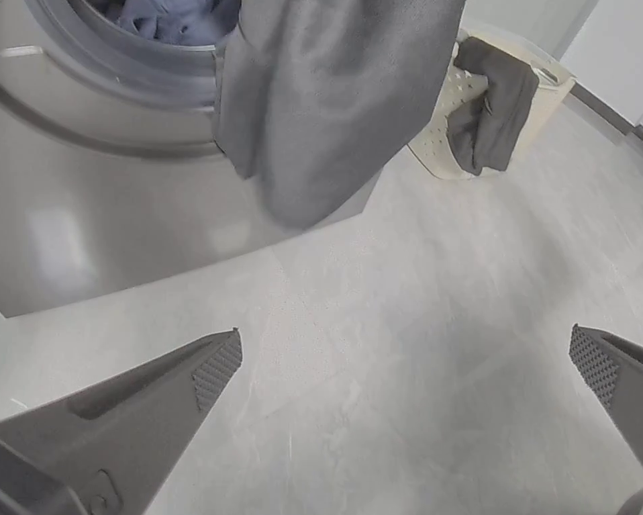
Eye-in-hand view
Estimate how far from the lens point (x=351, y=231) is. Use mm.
644
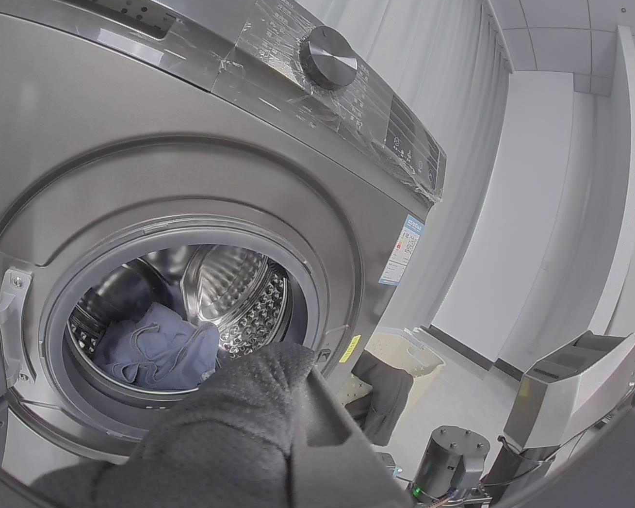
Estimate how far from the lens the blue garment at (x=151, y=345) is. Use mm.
365
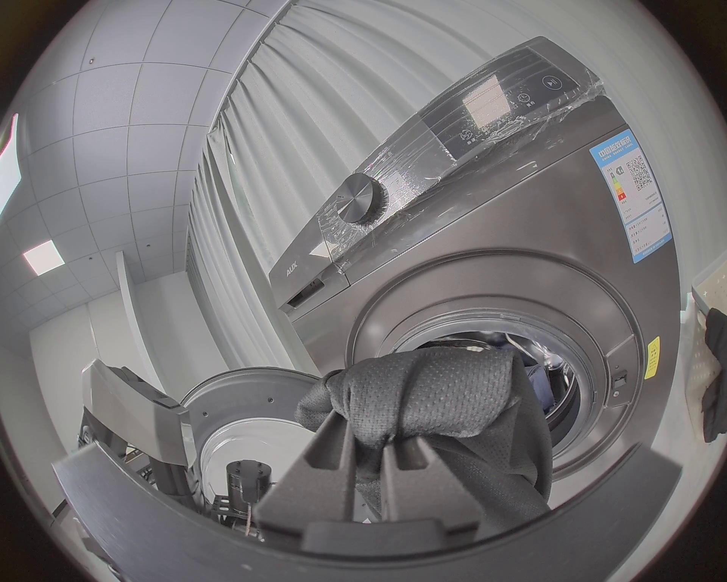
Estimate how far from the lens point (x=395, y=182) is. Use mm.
192
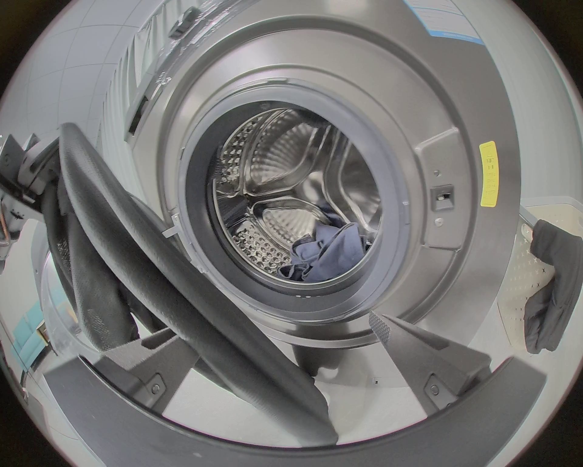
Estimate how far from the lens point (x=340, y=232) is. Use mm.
325
